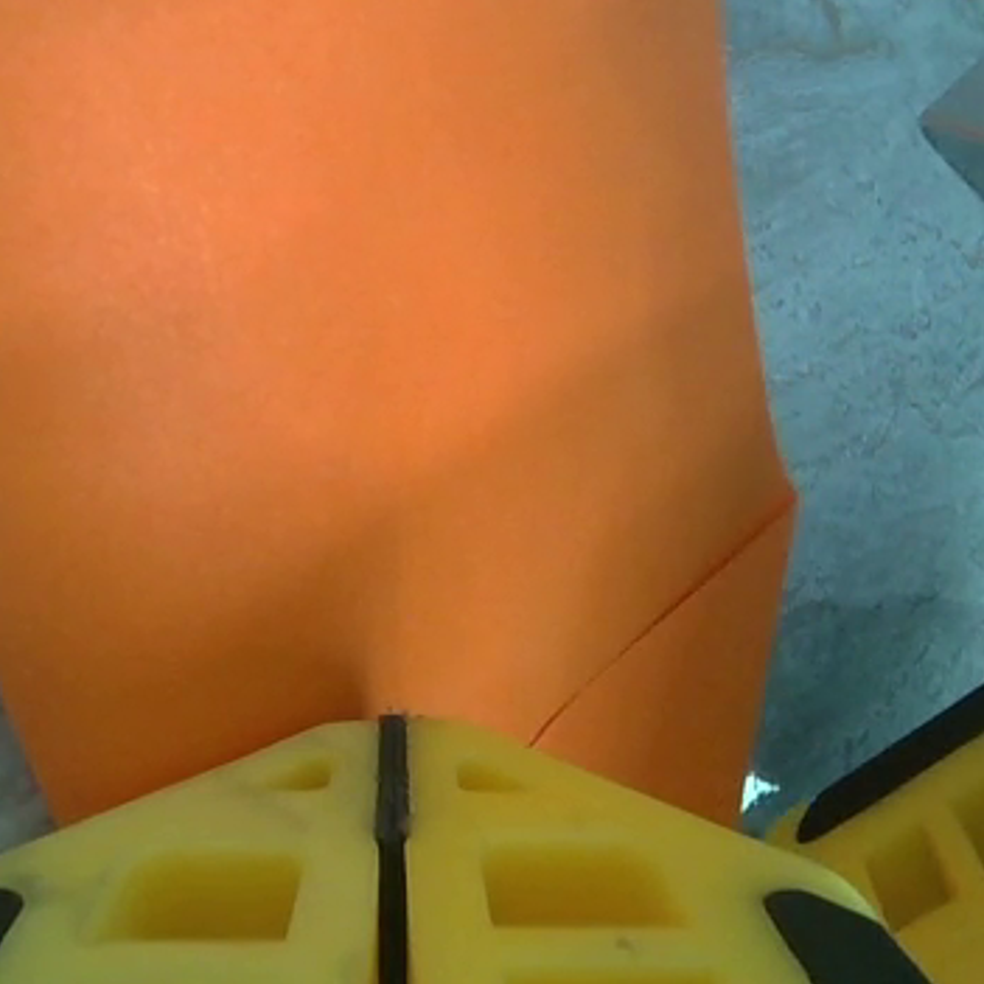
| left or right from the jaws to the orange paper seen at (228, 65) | Left |
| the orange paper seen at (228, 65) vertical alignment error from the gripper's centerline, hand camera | Up 5.5 centimeters |
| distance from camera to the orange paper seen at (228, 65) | 9.3 centimeters |
